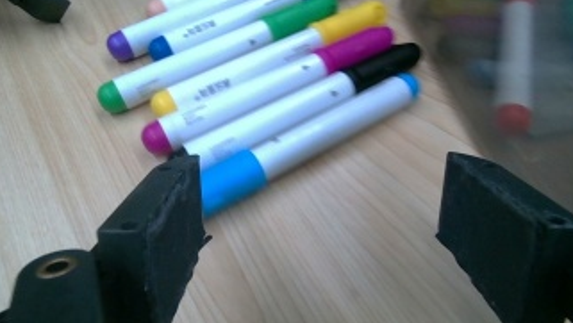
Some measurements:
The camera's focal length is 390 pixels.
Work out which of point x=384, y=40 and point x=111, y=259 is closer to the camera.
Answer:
point x=111, y=259
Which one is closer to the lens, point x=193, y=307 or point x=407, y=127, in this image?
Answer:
point x=193, y=307
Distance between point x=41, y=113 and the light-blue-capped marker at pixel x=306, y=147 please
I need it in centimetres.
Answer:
12.8 centimeters
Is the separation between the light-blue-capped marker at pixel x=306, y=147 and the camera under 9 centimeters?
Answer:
no
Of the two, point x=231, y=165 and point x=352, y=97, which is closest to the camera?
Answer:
point x=231, y=165
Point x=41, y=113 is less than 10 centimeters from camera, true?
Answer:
no
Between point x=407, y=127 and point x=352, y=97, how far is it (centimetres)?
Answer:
3.1 centimeters
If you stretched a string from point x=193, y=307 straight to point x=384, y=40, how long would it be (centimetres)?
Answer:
15.1 centimeters
